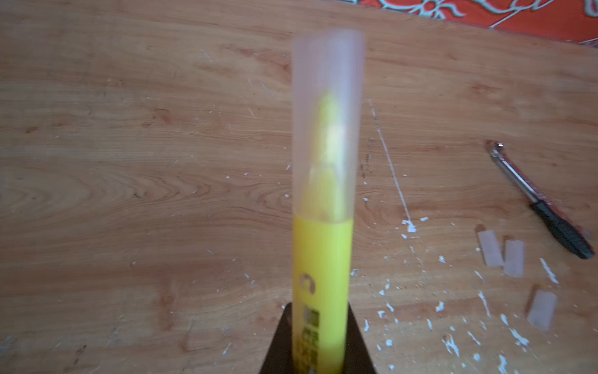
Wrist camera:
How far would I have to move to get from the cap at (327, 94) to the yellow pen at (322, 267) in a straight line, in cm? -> 3.7 cm.
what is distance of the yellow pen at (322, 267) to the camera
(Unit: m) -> 0.055 m.
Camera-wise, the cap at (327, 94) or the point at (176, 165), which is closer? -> The cap at (327, 94).
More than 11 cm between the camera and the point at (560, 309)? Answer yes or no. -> Yes.
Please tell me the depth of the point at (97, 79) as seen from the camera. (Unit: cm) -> 26.7 cm.
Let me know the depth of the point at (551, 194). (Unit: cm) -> 29.1 cm.
